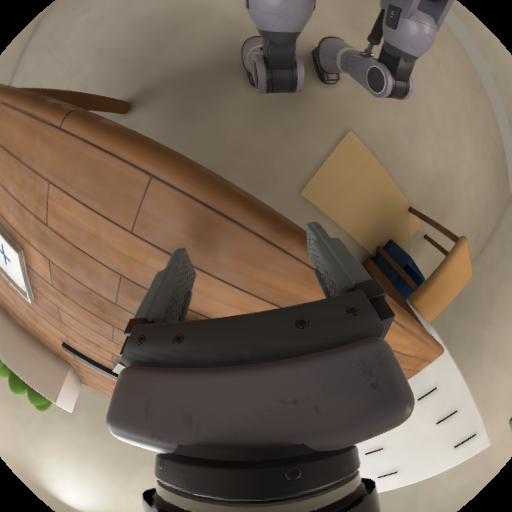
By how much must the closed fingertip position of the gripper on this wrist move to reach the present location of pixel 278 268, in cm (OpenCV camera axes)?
(2.8, 1.6, 3.4)

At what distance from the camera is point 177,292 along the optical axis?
121 millimetres

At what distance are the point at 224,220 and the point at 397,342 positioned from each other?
415 millimetres

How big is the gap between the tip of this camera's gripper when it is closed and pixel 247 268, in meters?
0.036

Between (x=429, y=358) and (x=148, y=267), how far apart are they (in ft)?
2.917

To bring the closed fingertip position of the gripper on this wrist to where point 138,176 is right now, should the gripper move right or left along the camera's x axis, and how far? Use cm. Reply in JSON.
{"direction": "left", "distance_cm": 9.0}

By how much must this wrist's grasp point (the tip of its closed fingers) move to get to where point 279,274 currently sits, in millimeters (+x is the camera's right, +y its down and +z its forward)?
(30, 23, 38)

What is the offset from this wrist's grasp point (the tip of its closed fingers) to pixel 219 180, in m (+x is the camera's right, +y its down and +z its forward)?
(-0.024, -0.059, 0.002)

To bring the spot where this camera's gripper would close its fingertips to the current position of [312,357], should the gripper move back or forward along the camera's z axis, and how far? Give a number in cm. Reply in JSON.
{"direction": "back", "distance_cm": 10.5}

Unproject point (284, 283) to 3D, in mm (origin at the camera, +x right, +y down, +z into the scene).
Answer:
(29, 28, 198)

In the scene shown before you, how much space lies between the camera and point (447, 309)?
4.391 ft

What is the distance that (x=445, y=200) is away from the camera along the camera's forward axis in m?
0.866

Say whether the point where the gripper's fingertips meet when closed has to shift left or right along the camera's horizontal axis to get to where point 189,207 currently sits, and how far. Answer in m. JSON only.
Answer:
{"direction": "left", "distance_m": 0.048}

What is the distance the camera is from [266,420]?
0.035 metres

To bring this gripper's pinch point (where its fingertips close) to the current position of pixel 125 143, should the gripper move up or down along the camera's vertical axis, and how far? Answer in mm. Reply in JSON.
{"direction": "up", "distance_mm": 88}

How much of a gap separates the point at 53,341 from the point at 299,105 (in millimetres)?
1195

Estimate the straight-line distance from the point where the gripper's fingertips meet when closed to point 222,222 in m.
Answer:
0.032

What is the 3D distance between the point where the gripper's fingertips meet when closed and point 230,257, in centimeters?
3.0

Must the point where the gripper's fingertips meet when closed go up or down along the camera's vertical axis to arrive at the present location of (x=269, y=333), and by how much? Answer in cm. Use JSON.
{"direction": "down", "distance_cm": 2.9}

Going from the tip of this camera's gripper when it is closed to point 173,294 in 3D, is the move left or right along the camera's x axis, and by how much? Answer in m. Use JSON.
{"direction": "left", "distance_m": 0.045}
